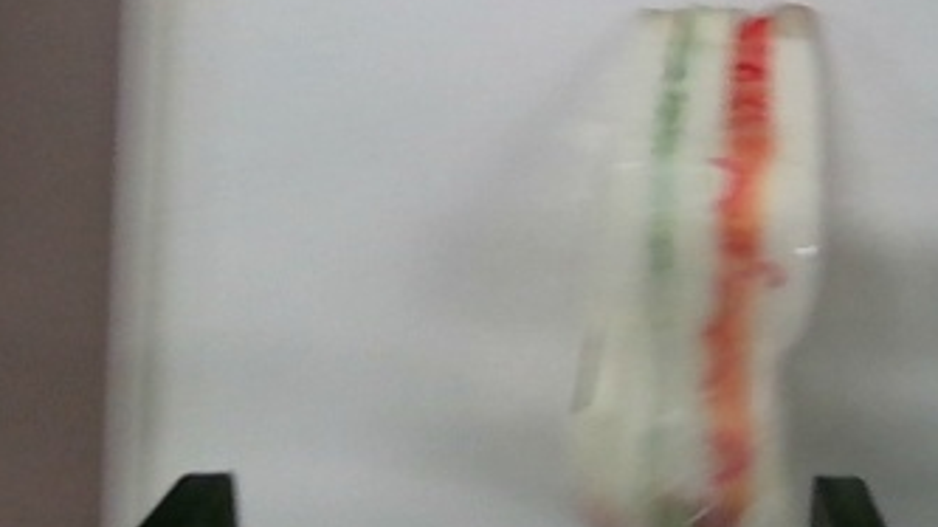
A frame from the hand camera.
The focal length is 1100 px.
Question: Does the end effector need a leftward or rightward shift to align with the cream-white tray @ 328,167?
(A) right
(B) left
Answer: B

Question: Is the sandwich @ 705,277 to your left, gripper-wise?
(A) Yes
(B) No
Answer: B

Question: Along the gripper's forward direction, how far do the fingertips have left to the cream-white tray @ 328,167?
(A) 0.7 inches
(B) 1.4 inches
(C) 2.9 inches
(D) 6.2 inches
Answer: D

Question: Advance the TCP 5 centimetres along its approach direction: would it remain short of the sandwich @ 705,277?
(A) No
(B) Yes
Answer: B

